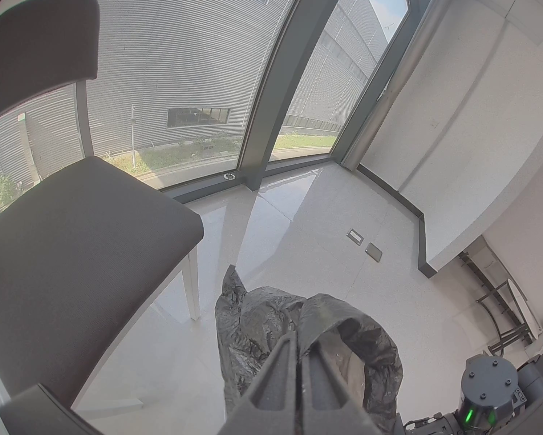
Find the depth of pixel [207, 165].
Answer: 39.7 inches
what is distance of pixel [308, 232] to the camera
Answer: 42.1 inches
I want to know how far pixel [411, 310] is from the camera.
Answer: 33.0 inches
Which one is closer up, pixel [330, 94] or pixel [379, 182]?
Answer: pixel [330, 94]
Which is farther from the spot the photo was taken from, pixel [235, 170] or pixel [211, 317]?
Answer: pixel [235, 170]
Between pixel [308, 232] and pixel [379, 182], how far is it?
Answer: 68.4 inches
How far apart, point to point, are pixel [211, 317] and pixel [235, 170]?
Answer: 34.6 inches
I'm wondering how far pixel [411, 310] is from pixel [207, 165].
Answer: 56.9 inches
